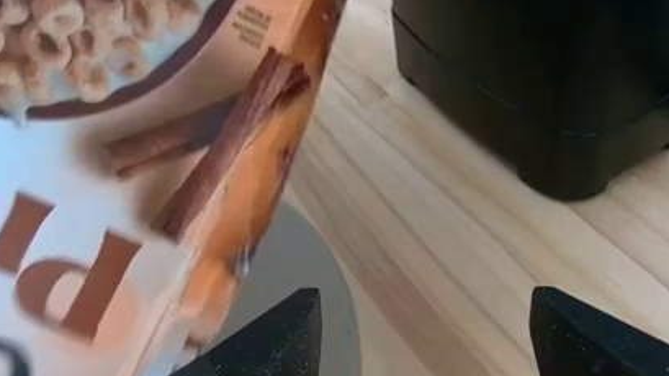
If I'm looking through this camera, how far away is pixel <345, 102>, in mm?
about 469 mm
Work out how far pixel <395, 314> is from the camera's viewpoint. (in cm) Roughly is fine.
about 32 cm
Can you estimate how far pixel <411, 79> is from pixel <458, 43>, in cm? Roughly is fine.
about 10 cm
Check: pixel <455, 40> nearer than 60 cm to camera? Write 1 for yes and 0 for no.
1
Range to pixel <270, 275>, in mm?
about 360 mm
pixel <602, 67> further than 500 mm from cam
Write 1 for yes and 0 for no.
0
